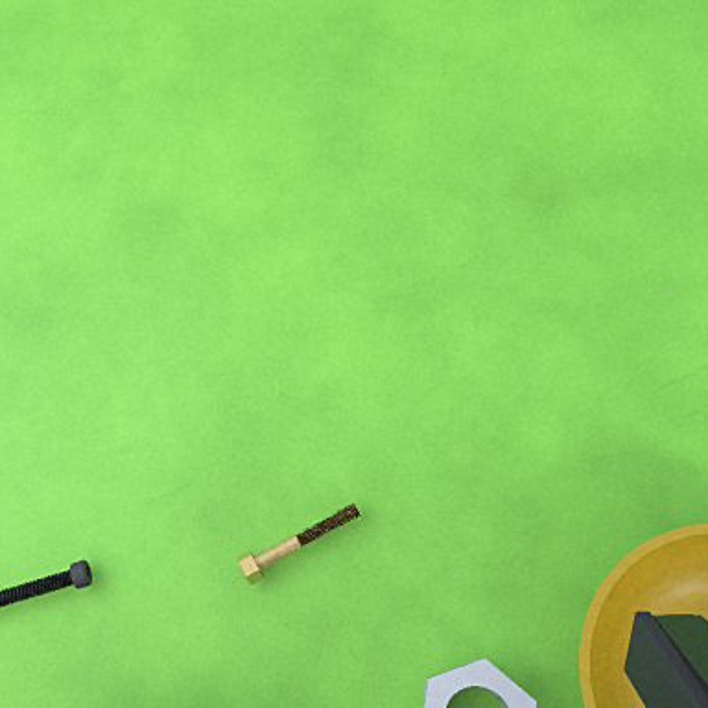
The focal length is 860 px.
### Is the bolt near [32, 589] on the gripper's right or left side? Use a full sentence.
The bolt near [32, 589] lies to the gripper's left.

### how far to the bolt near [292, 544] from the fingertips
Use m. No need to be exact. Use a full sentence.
Measured from the fingertips, the bolt near [292, 544] is 0.17 metres away.

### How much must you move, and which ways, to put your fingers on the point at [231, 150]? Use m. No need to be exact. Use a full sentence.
My fingers reach the point at [231, 150] once I move 0.00 metres left, 0.02 metres up and 0.27 metres forward.

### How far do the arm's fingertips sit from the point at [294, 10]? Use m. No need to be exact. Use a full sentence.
Right now, the point at [294, 10] is 0.32 metres from the gripper tips.

